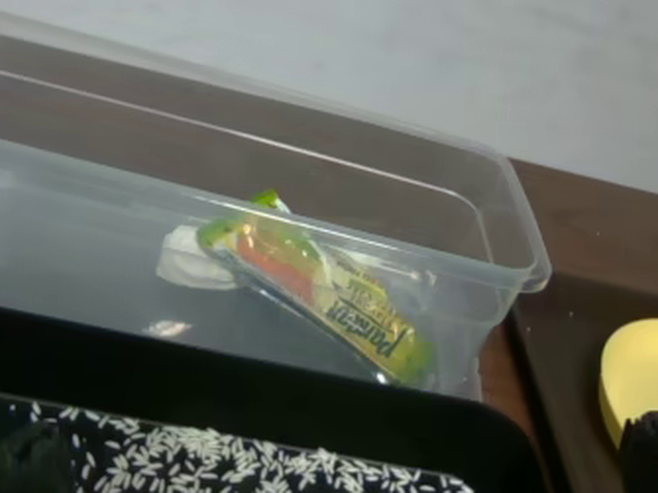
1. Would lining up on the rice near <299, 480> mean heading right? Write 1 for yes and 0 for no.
0
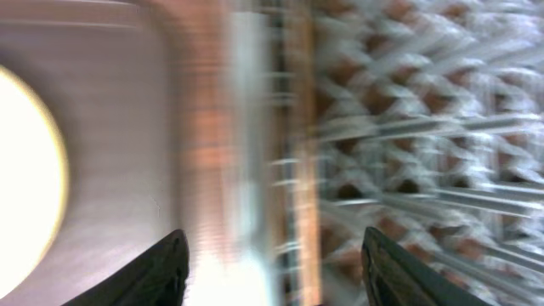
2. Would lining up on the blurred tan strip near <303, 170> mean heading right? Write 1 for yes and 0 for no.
1
